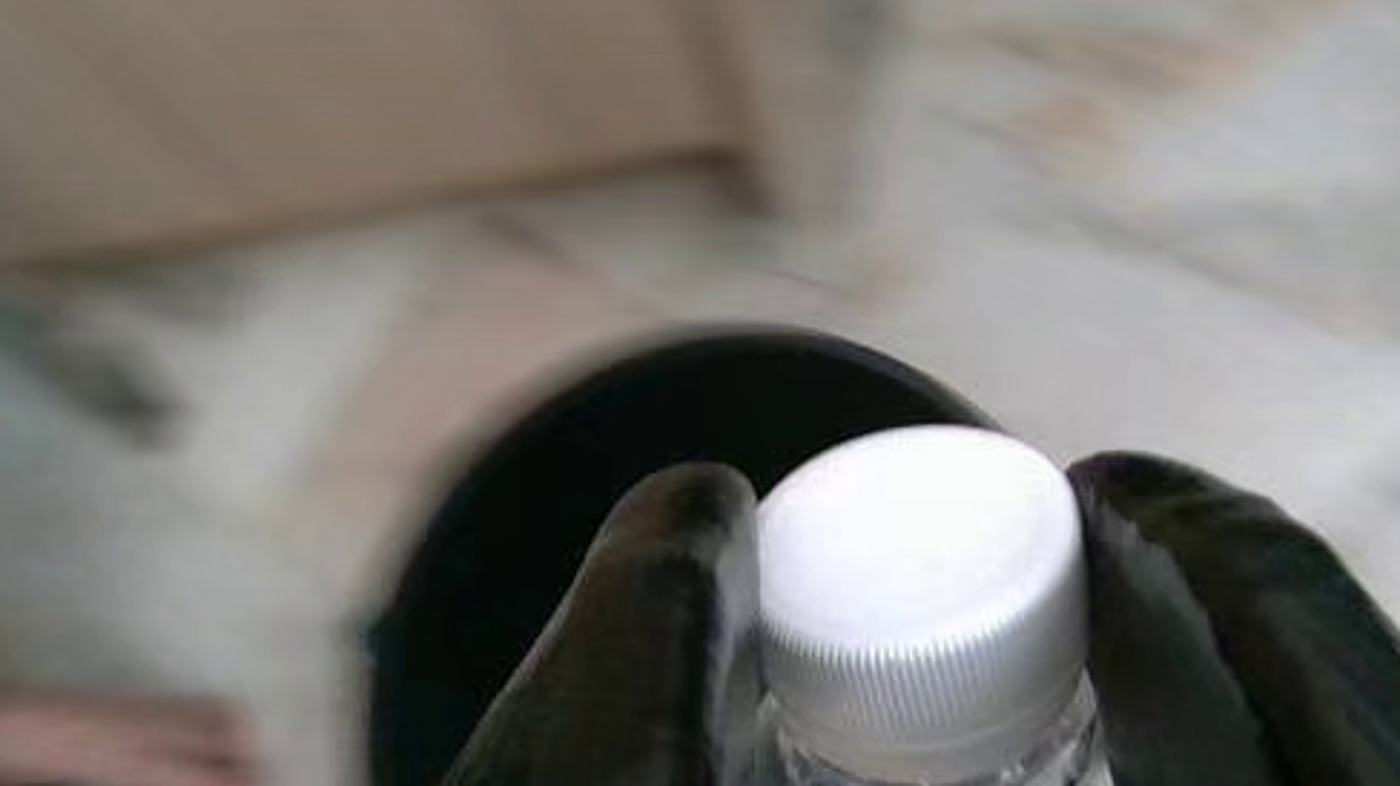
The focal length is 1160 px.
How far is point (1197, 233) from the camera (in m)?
0.807
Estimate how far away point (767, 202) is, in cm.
83.6
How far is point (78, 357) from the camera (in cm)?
91.2
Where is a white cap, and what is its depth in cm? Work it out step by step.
Location: (925, 589)
Edge pixels: (923, 428), (923, 784)
Apparent size = 784 - 428 = 356 px
Real size ≈ 2.9 cm
Distance from the camera = focal length * real size / apparent size = 1160 * 2.9 / 356 = 9.4 cm
